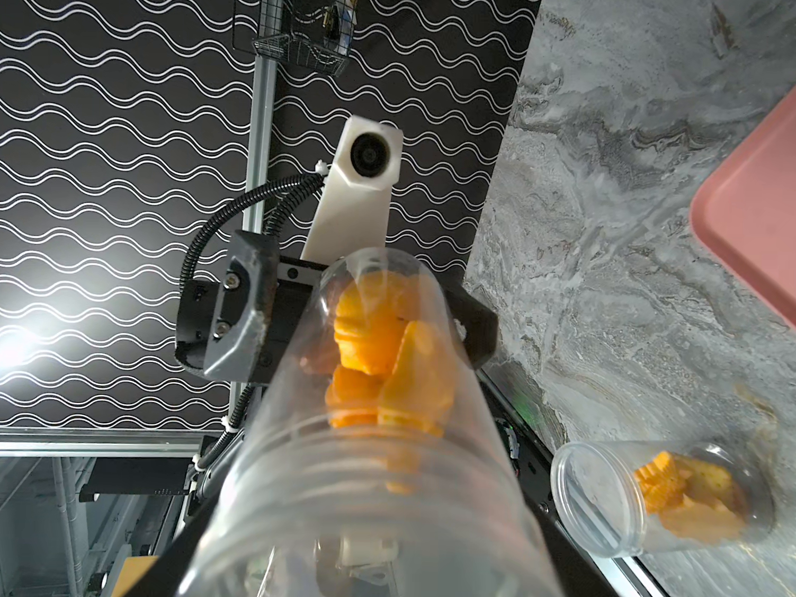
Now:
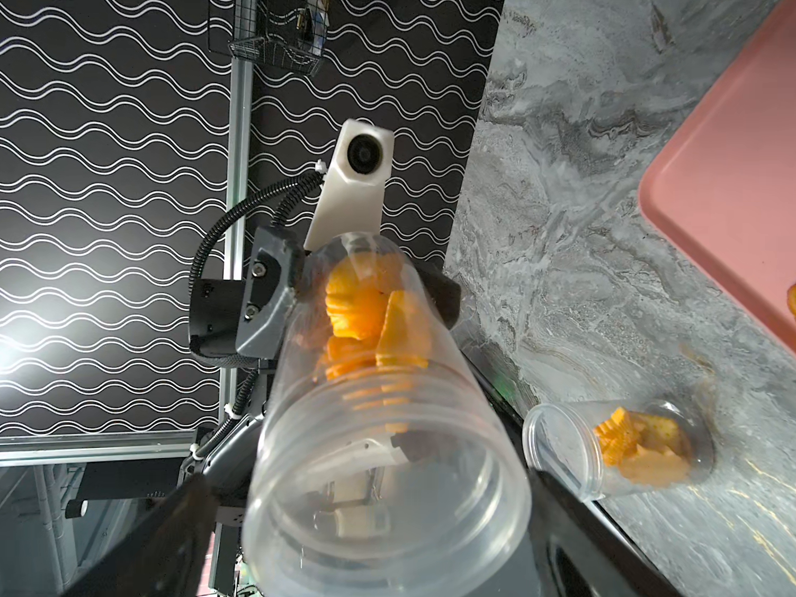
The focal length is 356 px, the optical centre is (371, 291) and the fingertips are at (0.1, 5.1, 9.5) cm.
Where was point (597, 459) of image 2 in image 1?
[640, 511]
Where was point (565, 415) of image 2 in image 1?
[601, 456]
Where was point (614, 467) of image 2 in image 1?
[654, 515]
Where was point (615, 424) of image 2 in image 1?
[658, 470]
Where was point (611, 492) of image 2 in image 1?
[652, 548]
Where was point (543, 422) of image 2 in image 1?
[573, 459]
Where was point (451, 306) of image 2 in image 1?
[486, 343]
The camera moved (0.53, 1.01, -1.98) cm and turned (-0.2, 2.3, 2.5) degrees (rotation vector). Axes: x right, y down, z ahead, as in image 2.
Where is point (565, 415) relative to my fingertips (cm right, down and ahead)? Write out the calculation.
In image 1: (601, 456)
Lens distortion: small
Without the rotation = (601, 456) rotated by (0.2, -2.3, -2.5) degrees = (588, 441)
Parallax in y = 441 - 415 = 26 px
Pixels from centre = 441 - 291 = 150 px
Depth = (focal length · move down - pixels from centre · move ahead) / parallax = (356 · 1.01 - 150 · (-1.98)) / 26 = (359.56 - (-297)) / 26 = 656.56 / 26 = 25.3 cm
Right of the camera ≈ 13.8 cm
Down from the camera ≈ 8.2 cm
Offset = (right, down, depth) - fingertips = (13.8, 8.2, 25.3) - (0.1, 5.1, 9.5) = (13.7, 3.1, 15.8) cm
Between the fingers? no
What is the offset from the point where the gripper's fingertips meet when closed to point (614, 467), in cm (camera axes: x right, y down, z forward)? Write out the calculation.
In image 1: (654, 515)
Lens distortion: small
Without the rotation = (654, 515) rotated by (0.2, -2.3, -2.5) degrees = (640, 495)
Parallax in y = 495 - 467 = 28 px
Pixels from centre = 495 - 291 = 204 px
Depth = (focal length · move down - pixels from centre · move ahead) / parallax = (356 · 1.01 - 204 · (-1.98)) / 28 = (359.56 - (-403.92)) / 28 = 763.48 / 28 = 27.3 cm
Right of the camera ≈ 18.7 cm
Down from the camera ≈ 12.6 cm
Offset = (right, down, depth) - fingertips = (18.7, 12.6, 27.3) - (0.1, 5.1, 9.5) = (18.6, 7.5, 17.8) cm
Between the fingers? no
